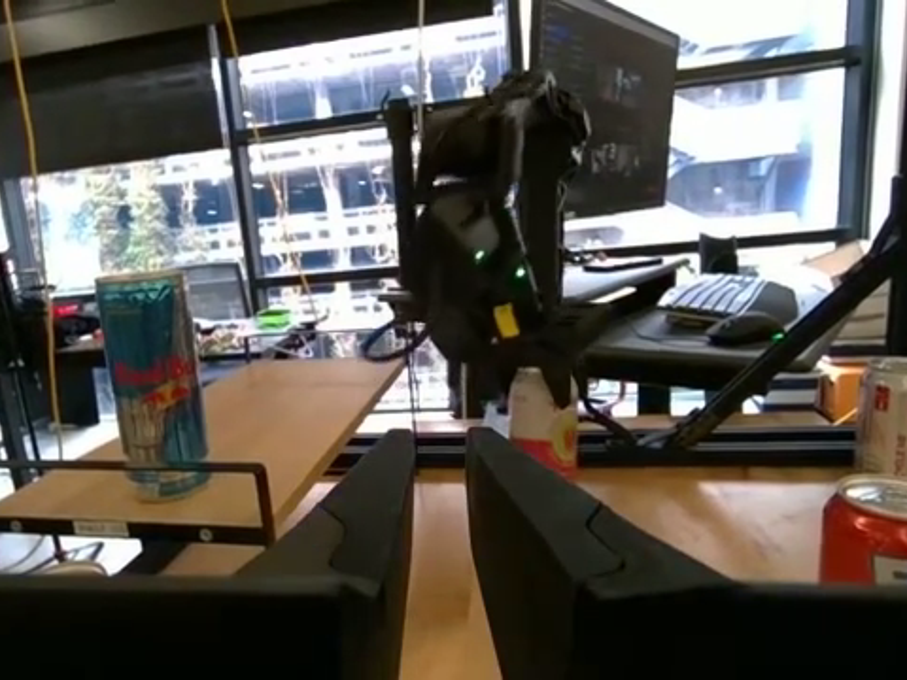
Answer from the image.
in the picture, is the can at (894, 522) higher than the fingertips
No.
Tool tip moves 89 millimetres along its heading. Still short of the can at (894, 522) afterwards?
yes
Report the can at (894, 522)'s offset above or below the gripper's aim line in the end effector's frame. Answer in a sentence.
The up/down offset of the can at (894, 522) from the tool axis, in the gripper frame, is 142 millimetres down.
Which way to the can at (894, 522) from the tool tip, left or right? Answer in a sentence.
Relative to the gripper, the can at (894, 522) is on the right.
